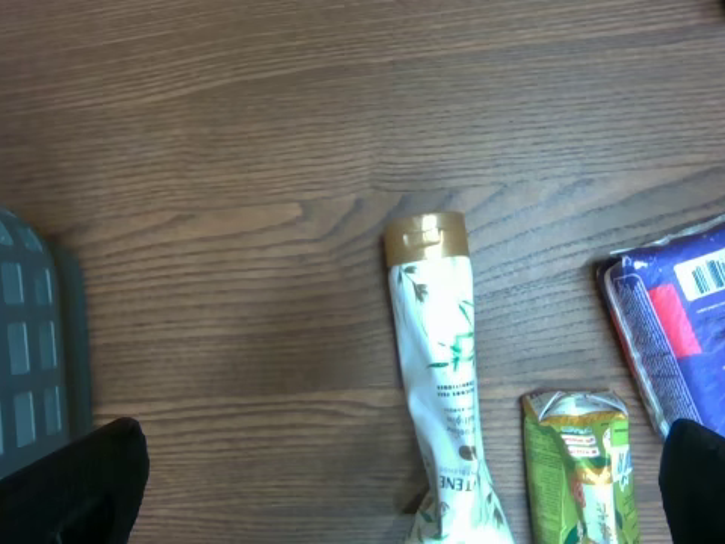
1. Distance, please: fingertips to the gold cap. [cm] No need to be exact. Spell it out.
Eighteen centimetres
